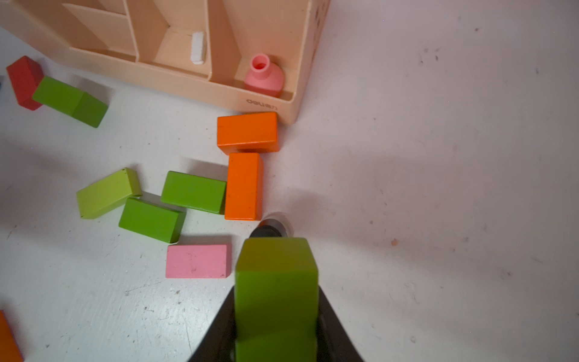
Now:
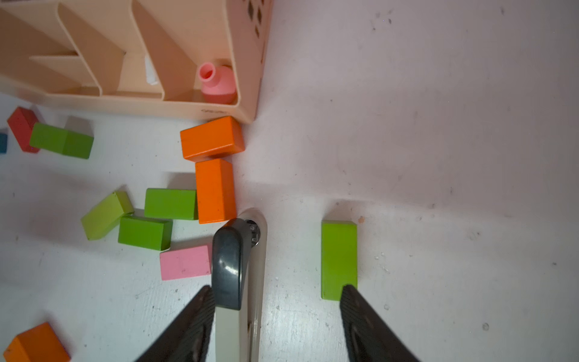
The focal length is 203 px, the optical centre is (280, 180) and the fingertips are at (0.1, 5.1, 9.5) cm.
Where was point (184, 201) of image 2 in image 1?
[211, 192]
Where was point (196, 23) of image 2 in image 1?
[261, 12]
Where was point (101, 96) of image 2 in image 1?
[137, 62]
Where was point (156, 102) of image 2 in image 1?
[200, 80]
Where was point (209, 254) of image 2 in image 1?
[227, 255]
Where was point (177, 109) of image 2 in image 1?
[219, 94]
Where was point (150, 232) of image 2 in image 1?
[161, 220]
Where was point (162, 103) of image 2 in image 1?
[207, 84]
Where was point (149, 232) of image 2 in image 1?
[159, 220]
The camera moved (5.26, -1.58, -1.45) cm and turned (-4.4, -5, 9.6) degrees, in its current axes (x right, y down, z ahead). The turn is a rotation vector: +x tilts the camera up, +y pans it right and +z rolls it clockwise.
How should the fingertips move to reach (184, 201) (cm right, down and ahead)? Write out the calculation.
Same point in image 1: (211, 192)
Lens distortion: small
Corrected for the turn = (211, 192) rotated by (4.4, 5, -9.6) degrees = (232, 186)
Parallax in x = 232 - 184 = 48 px
Pixels from centre = 232 - 280 = -48 px
Depth = (focal length * move right - pixels from centre * move ahead) / parallax = (203 * 5.26 - (-48) * (-1.45)) / 48 = (1067.78 - 69.6) / 48 = 998.18 / 48 = 20.8 cm
Right of the camera: about -9.9 cm
Down from the camera: about 2.0 cm
Offset = (right, down, depth) - fingertips = (-9.9, 2.0, 20.8) - (0.1, 5.1, 9.5) = (-10.0, -3.1, 11.3) cm
Between the fingers? no
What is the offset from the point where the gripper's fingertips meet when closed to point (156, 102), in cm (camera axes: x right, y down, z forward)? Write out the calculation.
Same point in image 1: (200, 80)
Lens distortion: small
Corrected for the turn = (200, 80) rotated by (4.4, 5, -9.6) degrees = (200, 77)
Parallax in x = 200 - 156 = 44 px
Pixels from centre = 200 - 280 = -80 px
Depth = (focal length * move right - pixels from centre * move ahead) / parallax = (203 * 5.26 - (-80) * (-1.45)) / 44 = (1067.78 - 116) / 44 = 951.78 / 44 = 21.6 cm
Right of the camera: about -13.2 cm
Down from the camera: about -7.8 cm
Offset = (right, down, depth) - fingertips = (-13.2, -7.8, 21.6) - (0.1, 5.1, 9.5) = (-13.3, -12.9, 12.1) cm
Between the fingers? no
